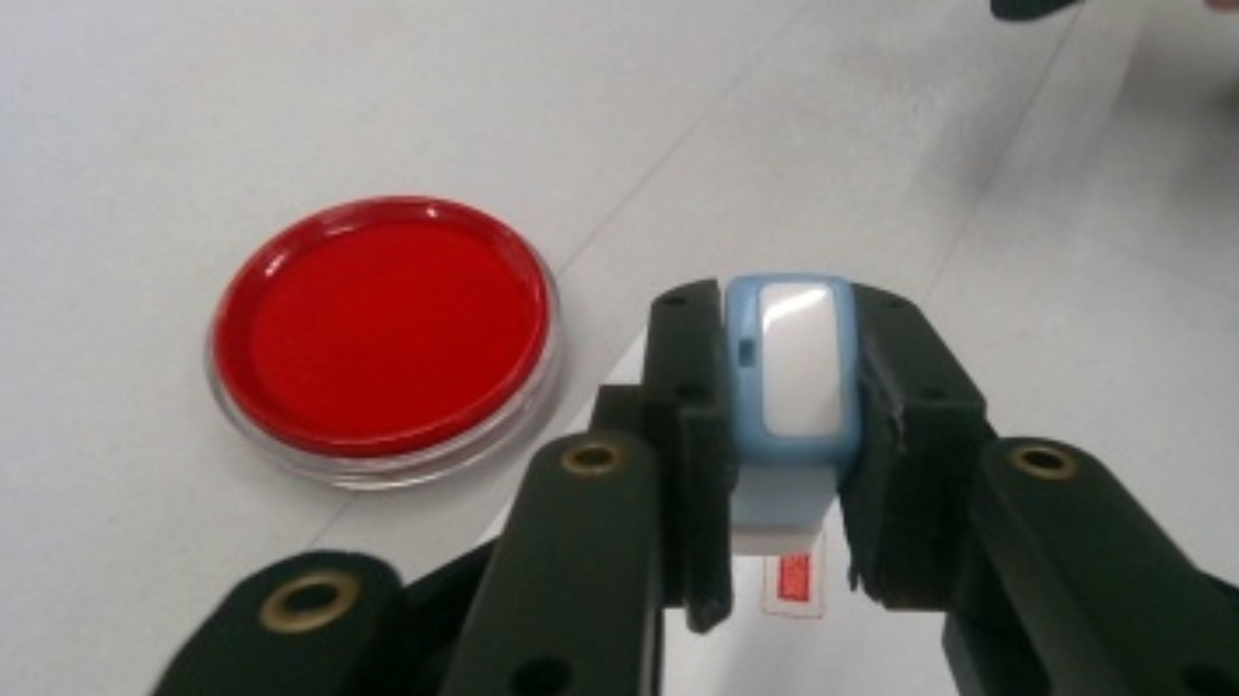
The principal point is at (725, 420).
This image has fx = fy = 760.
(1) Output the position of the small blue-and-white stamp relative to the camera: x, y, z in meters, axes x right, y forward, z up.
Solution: (0.008, 0.098, 0.006)
